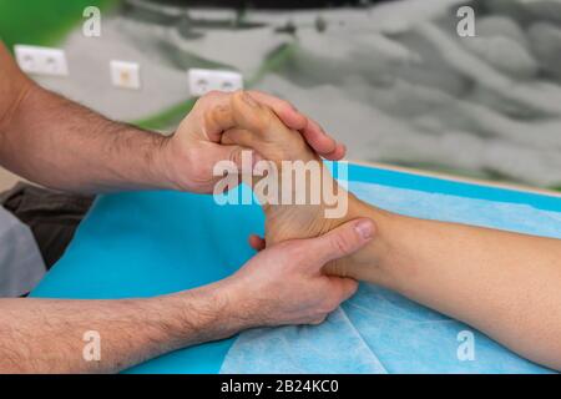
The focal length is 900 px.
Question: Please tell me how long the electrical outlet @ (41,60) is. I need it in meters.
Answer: 0.14 m

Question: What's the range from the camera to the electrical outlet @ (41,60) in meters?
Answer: 2.34 m

